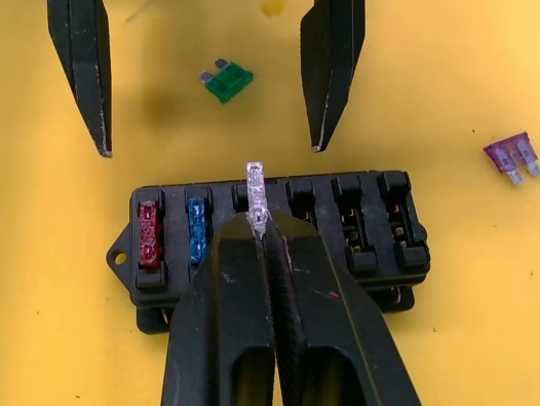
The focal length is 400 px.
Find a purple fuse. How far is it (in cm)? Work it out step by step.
Location: (512, 158)
Opposite edges: (505, 139), (522, 182)
Size in the image = √((522 - 505)² + (182 - 139)²) = 46 px
True size ≈ 1.9 cm
Depth = focal length × true size / size in the image = 400 × 1.9 / 46 = 16.5 cm
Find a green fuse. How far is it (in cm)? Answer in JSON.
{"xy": [228, 80], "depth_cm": 17.5}
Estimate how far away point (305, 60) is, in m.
0.150
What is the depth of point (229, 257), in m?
0.072
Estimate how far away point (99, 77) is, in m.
0.122
